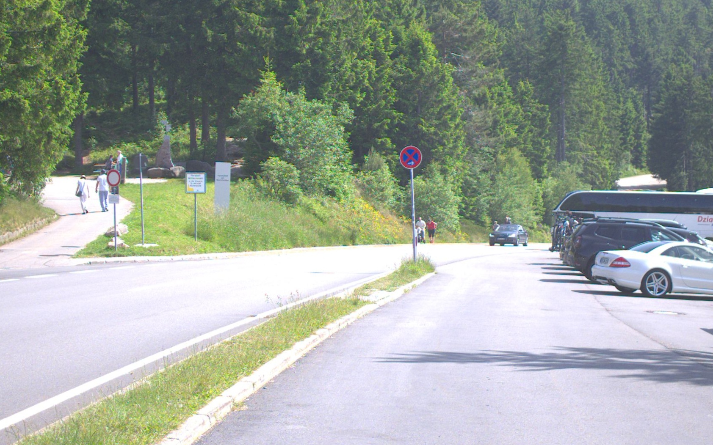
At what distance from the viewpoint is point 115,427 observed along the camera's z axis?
910 cm

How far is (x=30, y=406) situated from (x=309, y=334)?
5.73 m

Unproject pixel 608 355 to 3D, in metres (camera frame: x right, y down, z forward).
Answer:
(2.85, 1.50, 16.40)

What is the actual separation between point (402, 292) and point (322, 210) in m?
48.2

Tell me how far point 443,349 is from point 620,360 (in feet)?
6.82

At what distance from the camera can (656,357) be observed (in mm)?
16294

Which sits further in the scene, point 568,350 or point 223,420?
point 568,350

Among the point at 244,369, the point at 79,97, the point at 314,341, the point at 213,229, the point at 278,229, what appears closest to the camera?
the point at 244,369

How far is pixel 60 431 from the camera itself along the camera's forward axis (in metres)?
9.13

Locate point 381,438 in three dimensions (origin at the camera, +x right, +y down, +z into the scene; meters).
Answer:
(0.17, 1.44, 9.73)

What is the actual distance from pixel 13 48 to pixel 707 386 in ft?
120

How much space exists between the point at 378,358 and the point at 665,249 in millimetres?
18432

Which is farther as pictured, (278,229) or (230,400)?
(278,229)

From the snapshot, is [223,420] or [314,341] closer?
[223,420]

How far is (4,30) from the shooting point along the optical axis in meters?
46.7

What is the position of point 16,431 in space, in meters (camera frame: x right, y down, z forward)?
(-2.30, 1.40, 9.78)

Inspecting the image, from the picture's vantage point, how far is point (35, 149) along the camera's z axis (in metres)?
58.6

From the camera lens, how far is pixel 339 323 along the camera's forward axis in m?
18.4

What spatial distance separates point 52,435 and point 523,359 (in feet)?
23.9

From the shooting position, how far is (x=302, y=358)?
14338 mm

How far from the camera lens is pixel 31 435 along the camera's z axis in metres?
9.55

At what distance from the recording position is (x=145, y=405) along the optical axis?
9.99 m

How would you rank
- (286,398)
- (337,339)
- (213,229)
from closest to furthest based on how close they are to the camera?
1. (286,398)
2. (337,339)
3. (213,229)
